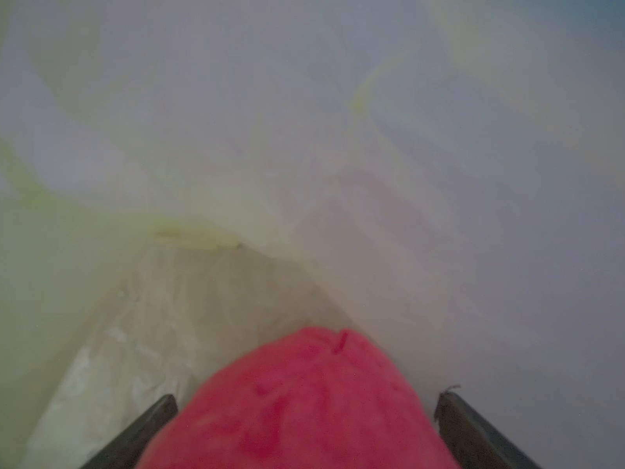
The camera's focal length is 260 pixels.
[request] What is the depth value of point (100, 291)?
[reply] Point (100, 291) sits about 4.2 in away.
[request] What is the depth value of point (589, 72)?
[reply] Point (589, 72) sits about 5.5 in away.
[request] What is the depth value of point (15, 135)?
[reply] Point (15, 135) sits about 5.0 in away.
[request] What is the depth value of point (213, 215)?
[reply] Point (213, 215) sits about 4.6 in away.
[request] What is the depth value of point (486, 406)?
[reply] Point (486, 406) sits about 3.7 in away.
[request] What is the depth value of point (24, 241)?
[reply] Point (24, 241) sits about 4.4 in away.
